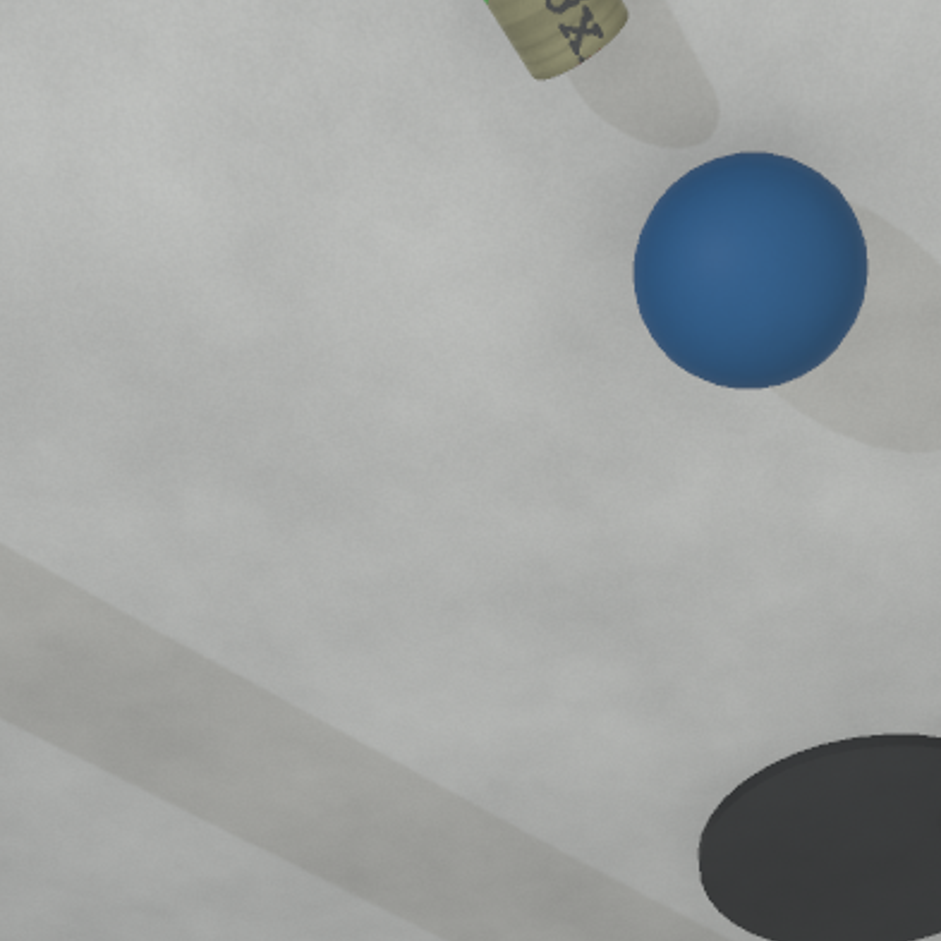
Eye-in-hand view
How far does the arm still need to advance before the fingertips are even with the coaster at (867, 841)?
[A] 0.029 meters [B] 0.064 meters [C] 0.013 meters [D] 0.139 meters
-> [D]
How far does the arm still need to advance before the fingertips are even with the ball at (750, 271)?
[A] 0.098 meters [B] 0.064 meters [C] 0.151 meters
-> [A]
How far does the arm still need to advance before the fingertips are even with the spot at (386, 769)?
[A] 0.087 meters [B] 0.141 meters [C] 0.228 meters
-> [B]
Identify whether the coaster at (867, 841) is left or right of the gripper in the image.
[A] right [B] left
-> [A]
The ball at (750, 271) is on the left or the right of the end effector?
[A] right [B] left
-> [A]
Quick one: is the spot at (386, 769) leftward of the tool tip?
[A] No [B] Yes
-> [B]
